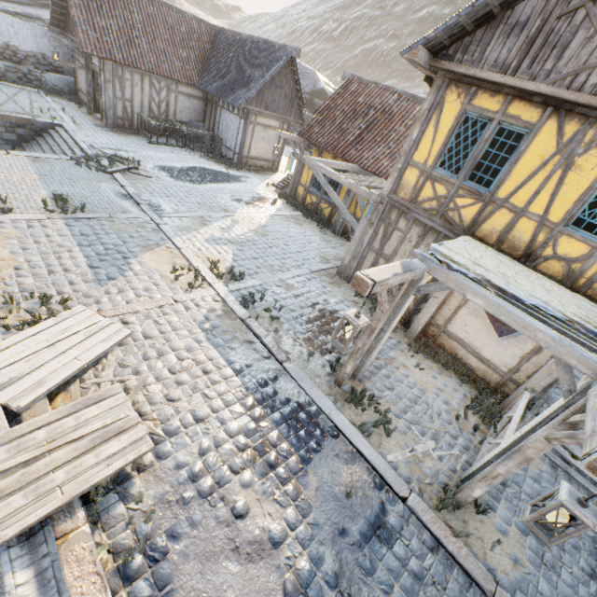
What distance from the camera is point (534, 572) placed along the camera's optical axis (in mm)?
4480

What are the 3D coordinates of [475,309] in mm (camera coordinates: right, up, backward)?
(4423, -268, -7469)

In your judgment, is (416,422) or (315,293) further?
(315,293)

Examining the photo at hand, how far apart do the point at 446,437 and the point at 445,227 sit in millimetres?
4882

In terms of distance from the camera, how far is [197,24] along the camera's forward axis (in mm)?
17406

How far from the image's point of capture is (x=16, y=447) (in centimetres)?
353

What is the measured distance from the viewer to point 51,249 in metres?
6.81

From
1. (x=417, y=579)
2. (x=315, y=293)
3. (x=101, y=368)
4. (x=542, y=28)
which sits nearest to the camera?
(x=417, y=579)

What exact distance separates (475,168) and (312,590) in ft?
26.9

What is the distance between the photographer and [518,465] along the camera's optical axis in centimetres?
410

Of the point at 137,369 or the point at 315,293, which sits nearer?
the point at 137,369

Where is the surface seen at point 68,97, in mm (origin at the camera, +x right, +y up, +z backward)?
(-13180, 11522, -17109)

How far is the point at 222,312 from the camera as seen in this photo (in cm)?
690

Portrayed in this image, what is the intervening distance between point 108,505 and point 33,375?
2165 mm

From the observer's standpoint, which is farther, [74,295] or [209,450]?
[74,295]

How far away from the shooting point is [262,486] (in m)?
4.25

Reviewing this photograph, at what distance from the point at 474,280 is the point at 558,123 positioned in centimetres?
386

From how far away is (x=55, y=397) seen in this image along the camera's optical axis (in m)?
4.33

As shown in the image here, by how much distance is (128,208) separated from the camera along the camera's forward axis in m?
9.47

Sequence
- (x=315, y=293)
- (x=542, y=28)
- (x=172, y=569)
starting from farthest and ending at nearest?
(x=315, y=293)
(x=542, y=28)
(x=172, y=569)

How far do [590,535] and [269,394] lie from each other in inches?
243

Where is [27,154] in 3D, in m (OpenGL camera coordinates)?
(-9.29, 4.94, -10.23)

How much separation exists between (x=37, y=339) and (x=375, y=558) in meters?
5.99
